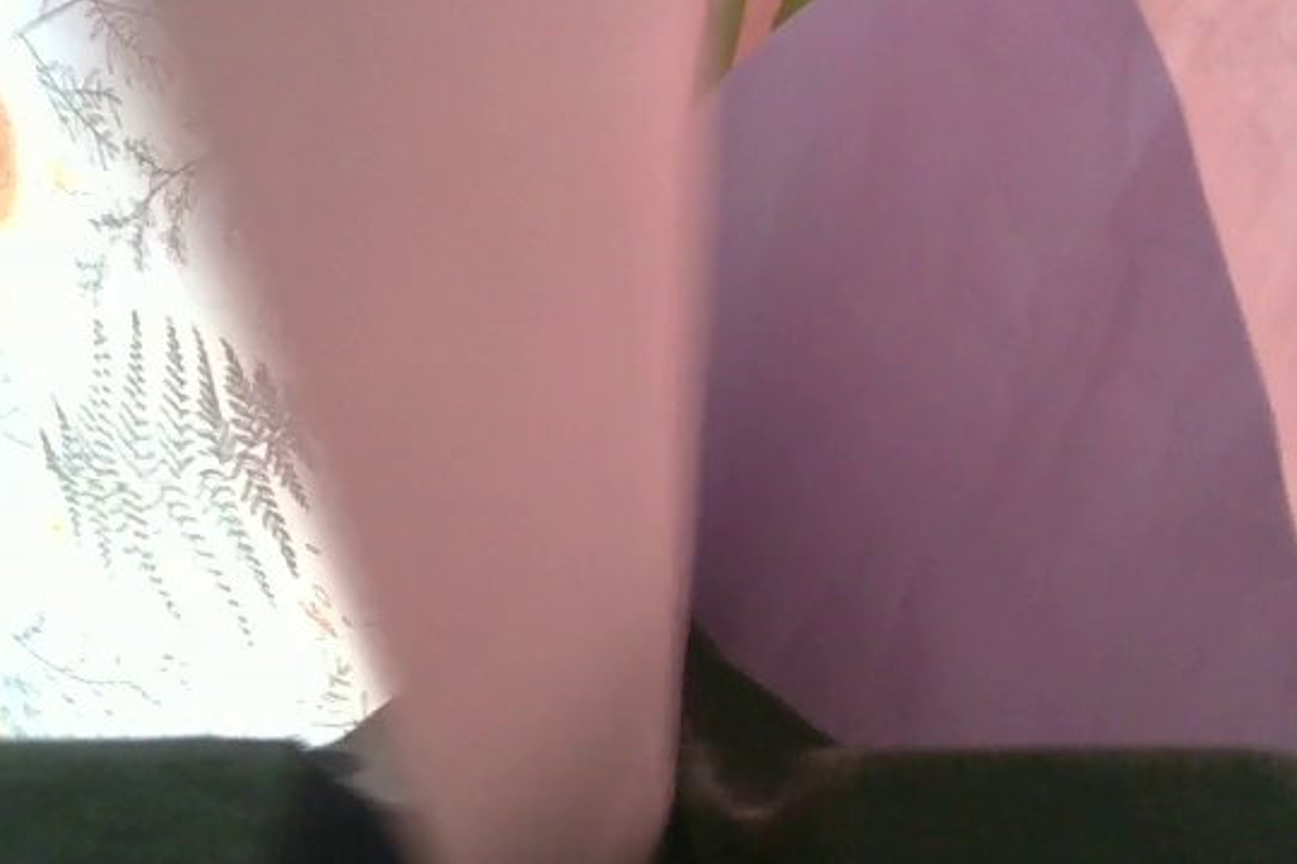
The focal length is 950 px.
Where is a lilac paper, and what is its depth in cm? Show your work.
Pixel: (997, 525)
Endpoints: (716, 318), (1243, 329)
Size in the image = √((1243 − 716)² + (329 − 318)²) = 527 px
Real size ≈ 7.3 cm
Depth = focal length × real size / size in the image = 950 × 7.3 / 527 = 13.2 cm
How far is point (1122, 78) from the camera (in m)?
0.113
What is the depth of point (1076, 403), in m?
0.128
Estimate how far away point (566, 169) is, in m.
0.162
